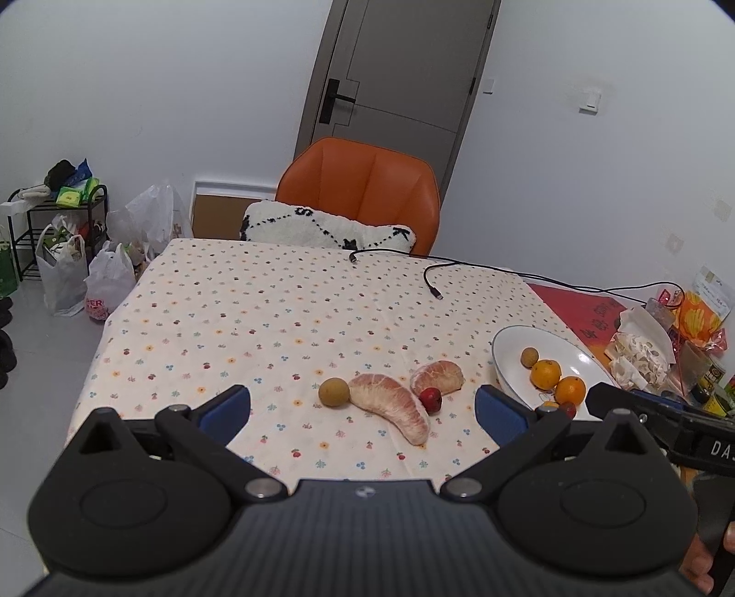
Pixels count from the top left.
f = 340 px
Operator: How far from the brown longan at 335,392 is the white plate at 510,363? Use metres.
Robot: 0.243 m
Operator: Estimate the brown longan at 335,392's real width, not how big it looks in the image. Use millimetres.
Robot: 29 mm
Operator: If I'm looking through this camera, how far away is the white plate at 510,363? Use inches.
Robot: 16.3 in
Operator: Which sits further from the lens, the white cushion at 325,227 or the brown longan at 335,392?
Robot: the white cushion
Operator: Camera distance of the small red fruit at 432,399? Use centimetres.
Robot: 31.8 cm
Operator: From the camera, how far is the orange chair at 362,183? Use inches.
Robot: 39.2 in
